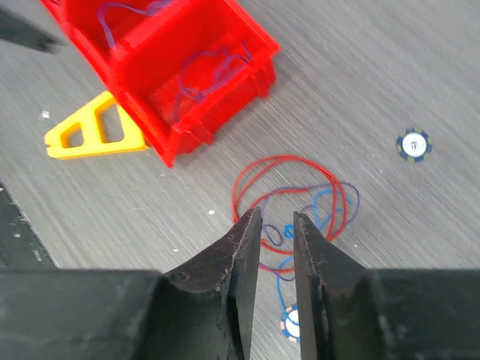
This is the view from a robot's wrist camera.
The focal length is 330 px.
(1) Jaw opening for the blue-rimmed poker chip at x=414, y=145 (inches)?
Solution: Approx. 1.5 in
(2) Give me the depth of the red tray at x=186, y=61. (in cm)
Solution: Approx. 42.1 cm
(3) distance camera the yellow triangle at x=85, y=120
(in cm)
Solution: Approx. 41.6 cm
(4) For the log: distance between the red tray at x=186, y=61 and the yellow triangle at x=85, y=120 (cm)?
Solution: Approx. 15.1 cm
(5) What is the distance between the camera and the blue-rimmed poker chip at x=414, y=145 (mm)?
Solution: Approx. 377 mm
